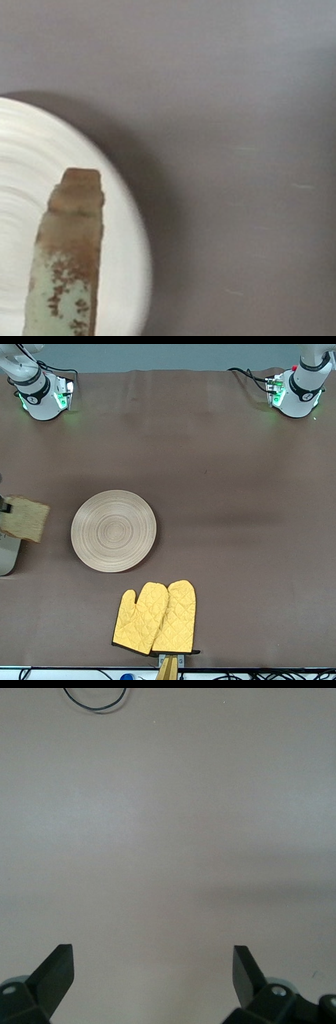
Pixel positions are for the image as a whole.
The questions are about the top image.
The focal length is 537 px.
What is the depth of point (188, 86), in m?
0.44
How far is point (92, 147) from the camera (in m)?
0.44
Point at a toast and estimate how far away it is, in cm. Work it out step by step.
Pixel: (63, 313)
Edge pixels: (27, 299), (96, 304)
Apparent size = sqrt((96 - 27)**2 + (304 - 299)**2) = 69 px
Physical size ~ 1.7 cm
Distance from the camera = focal length * physical size / apparent size = 537 * 1.7 / 69 = 13.2 cm
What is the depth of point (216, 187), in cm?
45.3
